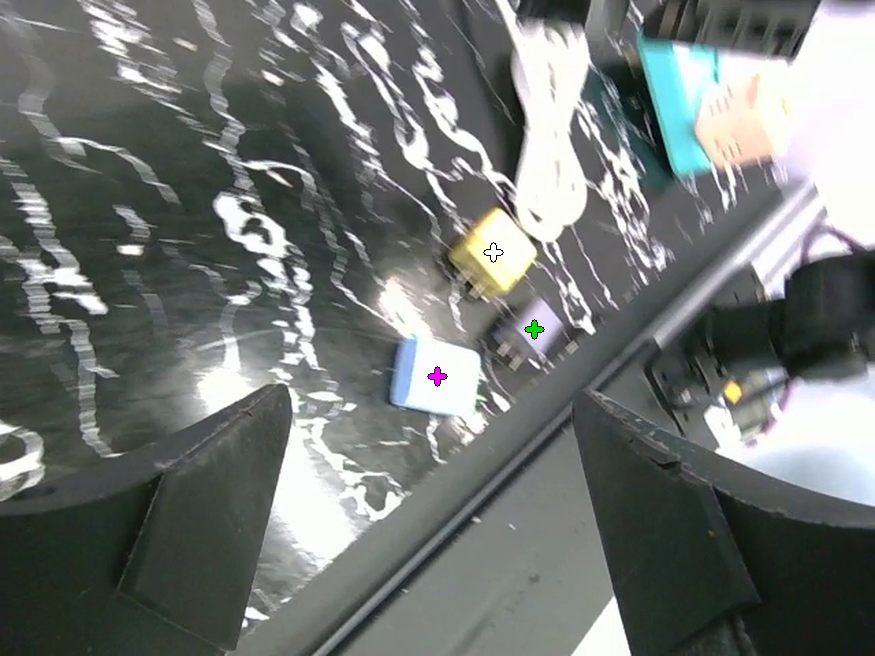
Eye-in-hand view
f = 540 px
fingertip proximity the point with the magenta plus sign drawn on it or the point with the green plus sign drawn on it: point with the magenta plus sign drawn on it
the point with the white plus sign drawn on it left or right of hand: right
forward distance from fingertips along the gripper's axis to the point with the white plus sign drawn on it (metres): 0.184
